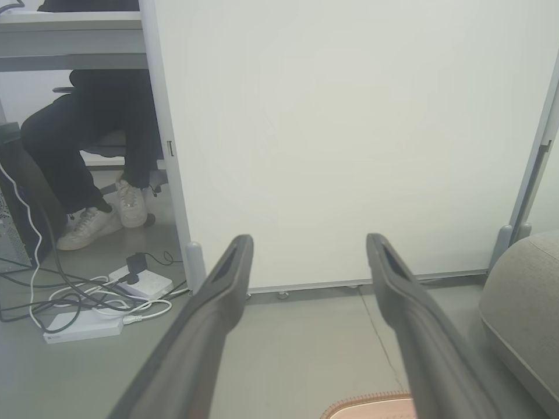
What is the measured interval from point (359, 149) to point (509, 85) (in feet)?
1.40

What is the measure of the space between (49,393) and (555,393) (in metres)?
1.06

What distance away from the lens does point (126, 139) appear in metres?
1.31

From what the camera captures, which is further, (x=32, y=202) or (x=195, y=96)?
(x=32, y=202)

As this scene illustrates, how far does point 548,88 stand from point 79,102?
1.65m

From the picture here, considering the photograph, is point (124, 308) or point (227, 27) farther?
point (124, 308)

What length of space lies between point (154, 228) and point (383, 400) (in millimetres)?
1332

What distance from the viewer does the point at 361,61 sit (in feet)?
2.10

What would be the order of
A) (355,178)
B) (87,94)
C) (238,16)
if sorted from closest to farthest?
(238,16) < (355,178) < (87,94)

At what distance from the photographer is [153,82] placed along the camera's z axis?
646 millimetres

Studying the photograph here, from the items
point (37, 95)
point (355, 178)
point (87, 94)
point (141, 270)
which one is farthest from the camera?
point (37, 95)

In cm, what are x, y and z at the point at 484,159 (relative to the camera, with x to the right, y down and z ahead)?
(58.0, -14.5, 74.0)

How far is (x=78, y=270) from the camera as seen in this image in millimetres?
1166

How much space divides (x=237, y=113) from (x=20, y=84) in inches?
111.04

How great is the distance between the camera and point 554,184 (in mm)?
778

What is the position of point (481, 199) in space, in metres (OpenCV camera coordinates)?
(0.611, -0.033, 0.785)

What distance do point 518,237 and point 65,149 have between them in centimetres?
174.5

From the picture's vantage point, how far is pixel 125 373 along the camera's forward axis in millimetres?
699

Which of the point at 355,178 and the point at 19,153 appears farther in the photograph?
the point at 19,153

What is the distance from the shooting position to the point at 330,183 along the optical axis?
0.74m

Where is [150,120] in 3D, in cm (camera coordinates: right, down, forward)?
(-53.3, -37.3, 126.5)

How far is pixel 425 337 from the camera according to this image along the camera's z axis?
0.06 metres

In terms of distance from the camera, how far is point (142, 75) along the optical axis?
1216mm
